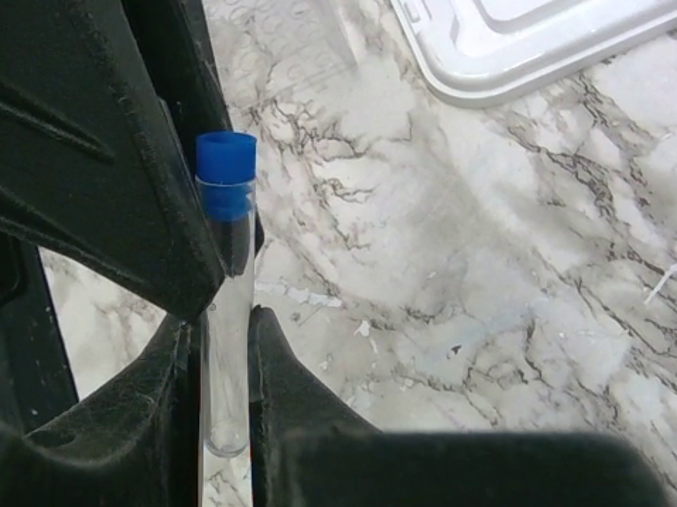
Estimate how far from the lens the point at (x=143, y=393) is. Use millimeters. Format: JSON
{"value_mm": 87}
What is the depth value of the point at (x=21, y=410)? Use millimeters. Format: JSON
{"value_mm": 368}
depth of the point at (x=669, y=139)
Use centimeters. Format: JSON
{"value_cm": 30.5}
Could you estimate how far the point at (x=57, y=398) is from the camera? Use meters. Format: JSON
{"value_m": 0.364}
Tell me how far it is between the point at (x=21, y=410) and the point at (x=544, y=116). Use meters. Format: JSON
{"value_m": 0.352}
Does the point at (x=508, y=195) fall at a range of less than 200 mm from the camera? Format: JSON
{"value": false}
